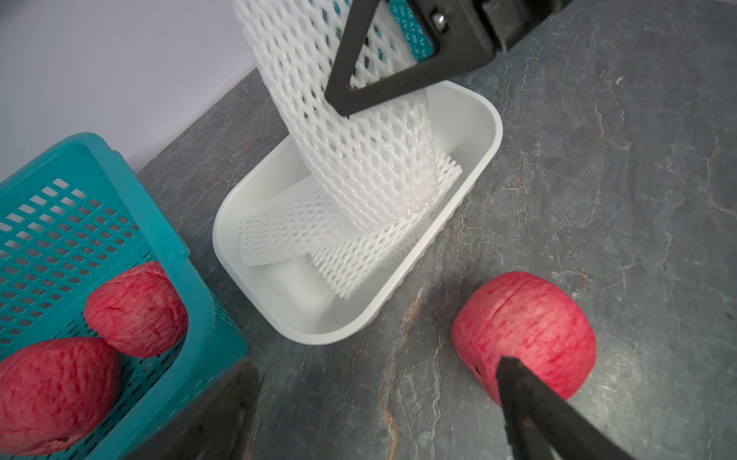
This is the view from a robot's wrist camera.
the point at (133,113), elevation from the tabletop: 1.4 inches
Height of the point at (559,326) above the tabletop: 2.8 inches
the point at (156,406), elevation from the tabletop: 4.1 inches
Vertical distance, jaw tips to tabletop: 5.1 inches
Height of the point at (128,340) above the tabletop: 2.2 inches
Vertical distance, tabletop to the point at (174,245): 4.2 inches
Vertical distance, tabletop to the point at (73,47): 4.5 inches
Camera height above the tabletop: 9.3 inches
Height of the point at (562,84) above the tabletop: 0.0 inches
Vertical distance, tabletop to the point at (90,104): 2.7 inches
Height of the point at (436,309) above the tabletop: 0.0 inches
